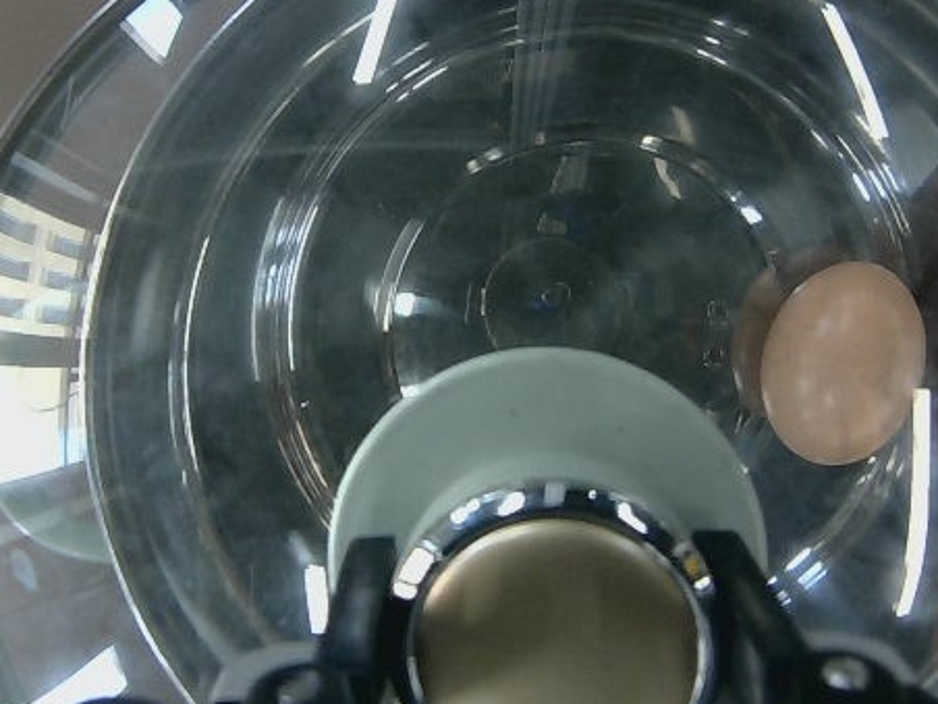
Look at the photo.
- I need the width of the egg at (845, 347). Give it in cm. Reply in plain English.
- Best guess: 4.2 cm.
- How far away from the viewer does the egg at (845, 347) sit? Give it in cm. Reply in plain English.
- Roughly 25.2 cm from the viewpoint.
